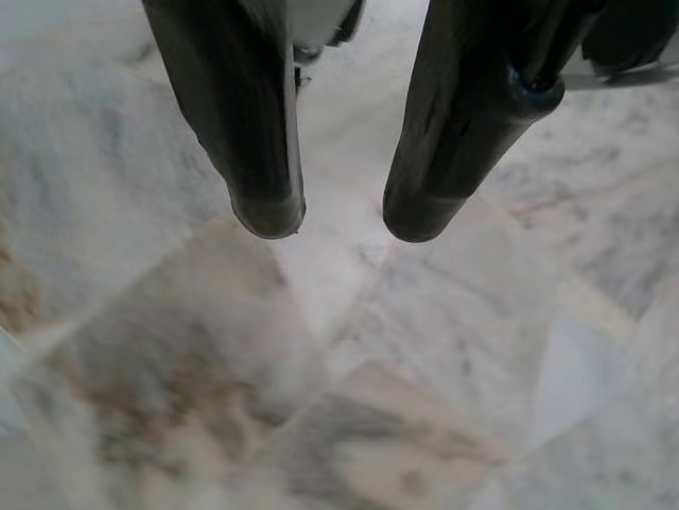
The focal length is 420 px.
sensor-to-pixel column 444, row 266 distance (cm) = 67
pixel column 487, row 329 depth (from camera) (cm) = 69
sensor-to-pixel column 222, row 422 distance (cm) = 64
pixel column 47, row 278 distance to camera (cm) = 58
pixel column 346, row 353 camera depth (cm) = 66
depth at pixel column 515, row 200 (cm) = 67
dist pixel column 444, row 266 to pixel column 297, row 282 (cm) = 23
